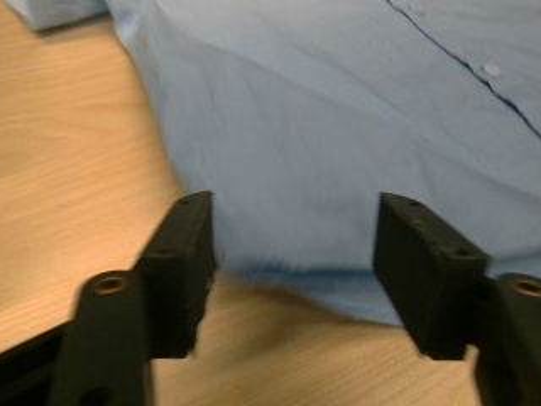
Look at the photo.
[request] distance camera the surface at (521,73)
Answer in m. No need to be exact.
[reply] 0.24 metres
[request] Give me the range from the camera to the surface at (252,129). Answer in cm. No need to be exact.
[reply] 19 centimetres
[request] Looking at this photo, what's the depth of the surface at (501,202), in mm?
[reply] 173 millimetres
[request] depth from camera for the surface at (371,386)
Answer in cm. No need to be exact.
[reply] 13 centimetres
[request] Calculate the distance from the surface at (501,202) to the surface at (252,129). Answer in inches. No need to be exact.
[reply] 5 inches
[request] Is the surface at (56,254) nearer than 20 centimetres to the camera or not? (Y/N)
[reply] Y
